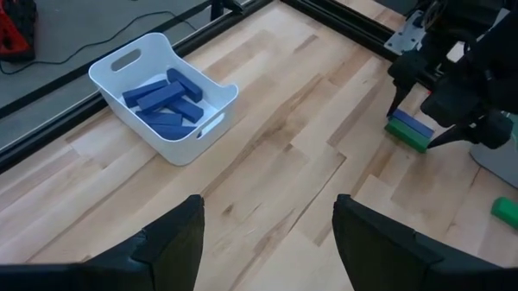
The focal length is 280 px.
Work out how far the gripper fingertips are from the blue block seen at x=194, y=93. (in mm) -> 391 mm, roughly.
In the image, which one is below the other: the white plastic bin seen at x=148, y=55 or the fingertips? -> The fingertips appear below the white plastic bin seen at x=148, y=55 in the image.
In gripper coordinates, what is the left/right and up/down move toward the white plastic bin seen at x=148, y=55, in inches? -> To line the gripper up with the white plastic bin seen at x=148, y=55 in its own frame, it should move 6.8 in left and 2.3 in up.
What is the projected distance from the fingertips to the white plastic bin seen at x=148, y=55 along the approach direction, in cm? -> 40.2 cm more.
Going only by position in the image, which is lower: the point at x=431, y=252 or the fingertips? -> In the image, the point at x=431, y=252 appears lower than the fingertips.
